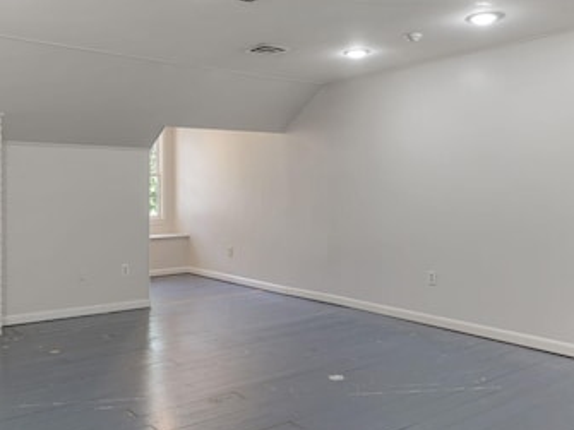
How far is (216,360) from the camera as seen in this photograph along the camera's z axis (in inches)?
164

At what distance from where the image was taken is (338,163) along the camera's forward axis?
19.6ft

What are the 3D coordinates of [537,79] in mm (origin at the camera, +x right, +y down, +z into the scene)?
(1856, -1010, 4325)

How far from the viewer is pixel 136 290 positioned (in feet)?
19.6

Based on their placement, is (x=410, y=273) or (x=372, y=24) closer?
(x=372, y=24)

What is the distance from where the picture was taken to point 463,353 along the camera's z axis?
431cm

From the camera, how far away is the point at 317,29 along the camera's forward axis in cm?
399

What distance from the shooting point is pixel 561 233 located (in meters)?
4.27

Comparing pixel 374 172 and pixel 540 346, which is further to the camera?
pixel 374 172

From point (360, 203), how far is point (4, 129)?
11.0 feet

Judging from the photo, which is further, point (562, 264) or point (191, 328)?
point (191, 328)

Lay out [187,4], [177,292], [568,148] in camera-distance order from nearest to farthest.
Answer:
[187,4] < [568,148] < [177,292]

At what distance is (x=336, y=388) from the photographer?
11.8 feet

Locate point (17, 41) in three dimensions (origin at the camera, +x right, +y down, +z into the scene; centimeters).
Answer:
(-195, -126, 412)

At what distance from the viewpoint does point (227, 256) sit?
7595 mm

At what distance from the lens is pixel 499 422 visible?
3067 millimetres

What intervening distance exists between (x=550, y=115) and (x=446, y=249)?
1387 millimetres

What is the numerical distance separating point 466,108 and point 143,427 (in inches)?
137

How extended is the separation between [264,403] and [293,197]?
136 inches

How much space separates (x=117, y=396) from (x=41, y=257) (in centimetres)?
241

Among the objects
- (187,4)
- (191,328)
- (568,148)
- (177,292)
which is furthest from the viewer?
(177,292)

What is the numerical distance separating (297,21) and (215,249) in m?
4.52

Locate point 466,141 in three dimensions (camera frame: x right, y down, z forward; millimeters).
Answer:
(1484, -614, 4820)
